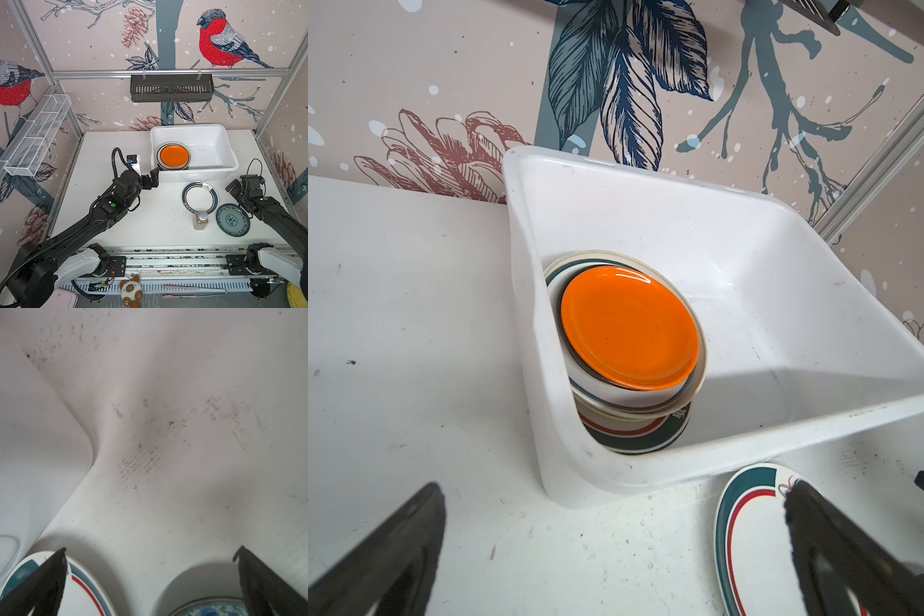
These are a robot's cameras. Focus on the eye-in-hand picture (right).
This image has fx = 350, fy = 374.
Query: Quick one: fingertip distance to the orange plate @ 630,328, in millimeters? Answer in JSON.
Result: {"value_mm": 275}
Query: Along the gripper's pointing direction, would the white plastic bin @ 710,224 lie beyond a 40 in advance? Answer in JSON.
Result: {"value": false}
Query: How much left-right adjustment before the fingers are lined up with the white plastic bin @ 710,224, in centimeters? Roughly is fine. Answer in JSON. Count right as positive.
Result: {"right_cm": 14}
